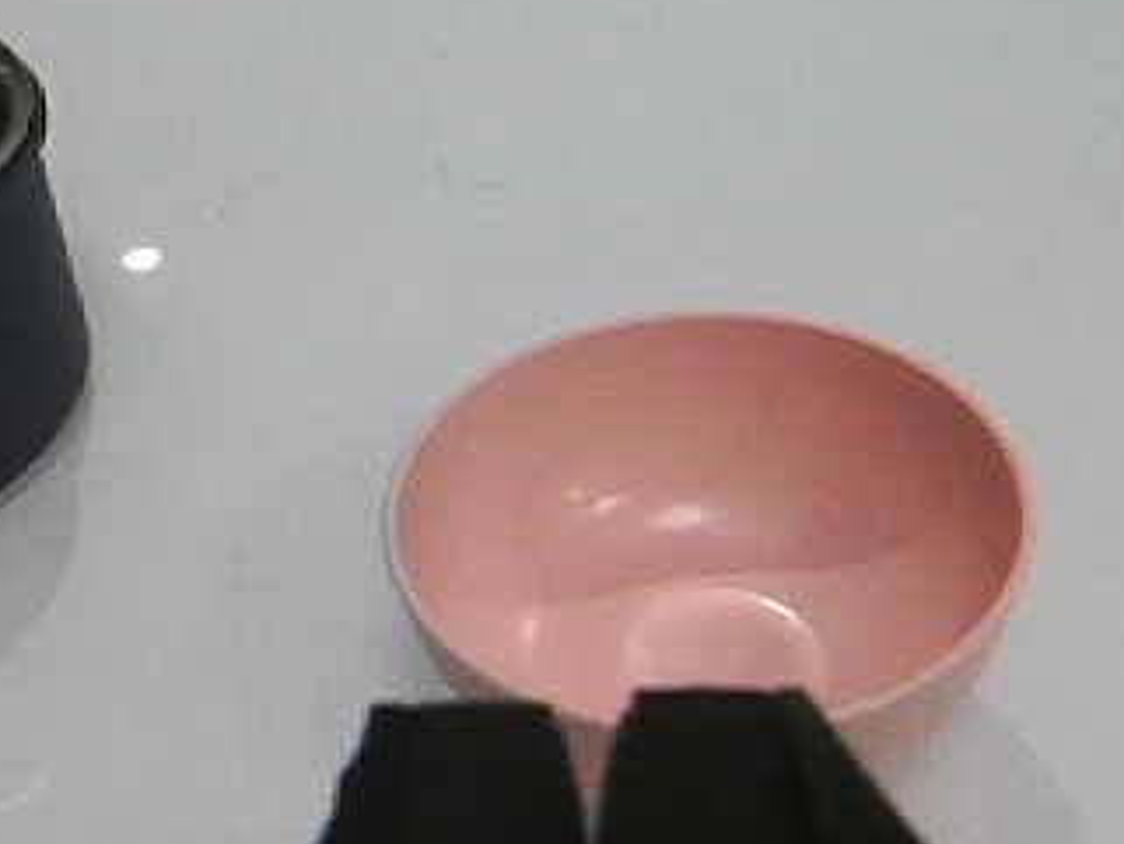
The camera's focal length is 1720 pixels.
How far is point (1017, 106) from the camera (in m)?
0.608
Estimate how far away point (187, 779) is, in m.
0.383
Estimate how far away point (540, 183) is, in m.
0.586
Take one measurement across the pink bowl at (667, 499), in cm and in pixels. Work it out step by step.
Actual size ≈ 12.9 cm
Opposite edges: (391, 558), (1031, 528)
Apparent size = √((1031 − 391)² + (558 − 528)²) = 641 px
